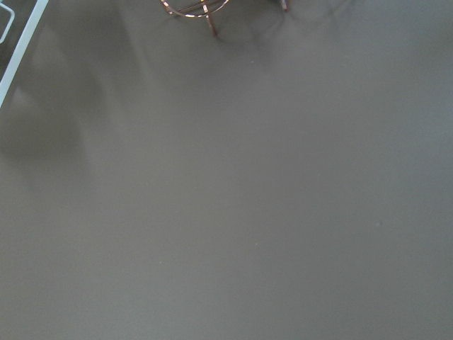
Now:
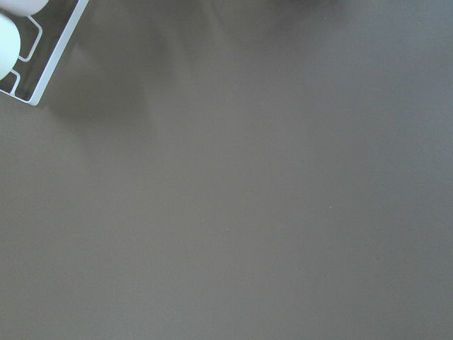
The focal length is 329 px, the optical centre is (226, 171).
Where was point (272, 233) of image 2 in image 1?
[188, 281]
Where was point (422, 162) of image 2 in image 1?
[329, 217]
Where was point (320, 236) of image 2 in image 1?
[232, 285]
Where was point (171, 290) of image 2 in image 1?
[100, 330]
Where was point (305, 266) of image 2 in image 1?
[220, 311]
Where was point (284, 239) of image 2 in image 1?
[200, 287]
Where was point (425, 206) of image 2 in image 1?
[332, 257]
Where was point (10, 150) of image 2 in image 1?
out of view
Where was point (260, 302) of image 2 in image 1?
out of view
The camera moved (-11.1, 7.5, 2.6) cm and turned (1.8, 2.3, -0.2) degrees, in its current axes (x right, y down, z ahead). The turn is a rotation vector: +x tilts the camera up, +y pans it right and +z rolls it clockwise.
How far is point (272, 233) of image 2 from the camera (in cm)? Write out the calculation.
Match in image 1: (188, 281)
Lens distortion: small
With the camera's turn undone = (188, 281) rotated by (-1.8, -2.3, 0.2) degrees = (174, 293)
Disparity in x = 174 - 272 = -98 px
Pixels from centre = 174 - 226 = -52 px
Depth = (focal length × move right - pixels from centre × move ahead) / disparity = (329 × (-11.1) - (-52) × 2.6) / (-98) = (-3651.9 - (-135.2)) / (-98) = -3516.7 / (-98) = 35.9 cm
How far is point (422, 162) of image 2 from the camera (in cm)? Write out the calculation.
Match in image 1: (329, 217)
Lens distortion: small
With the camera's turn undone = (329, 217) rotated by (-1.8, -2.3, 0.2) degrees = (315, 227)
Disparity in x = 315 - 422 = -107 px
Pixels from centre = 315 - 226 = 89 px
Depth = (focal length × move right - pixels from centre × move ahead) / disparity = (329 × (-11.1) - 89 × 2.6) / (-107) = (-3651.9 - 231.4) / (-107) = -3883.3 / (-107) = 36.3 cm
